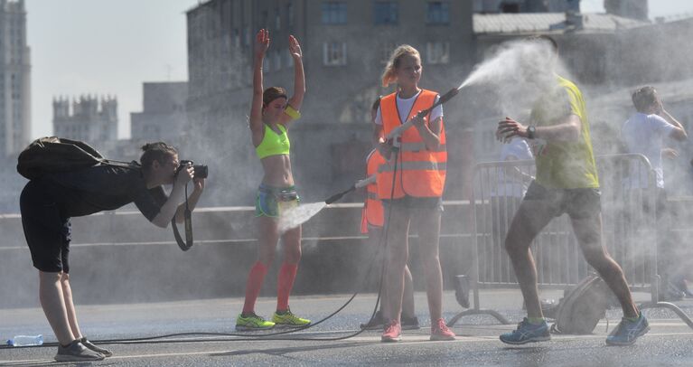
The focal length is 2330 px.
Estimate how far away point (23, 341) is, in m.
13.200
